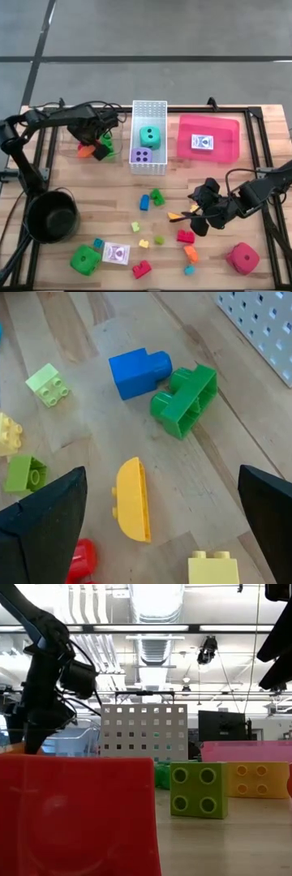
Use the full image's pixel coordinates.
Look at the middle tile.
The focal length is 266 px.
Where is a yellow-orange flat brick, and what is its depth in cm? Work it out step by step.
Position in the image: (130, 499)
Edge pixels: (127, 461), (133, 539)
Apparent size = sqrt((133 - 127)^2 + (539 - 461)^2) = 78 px
Real size ≈ 5.9 cm
Distance from the camera = focal length * real size / apparent size = 266 * 5.9 / 78 = 20.1 cm
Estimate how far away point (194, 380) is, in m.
0.235
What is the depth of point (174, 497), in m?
0.226
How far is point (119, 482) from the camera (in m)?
0.207
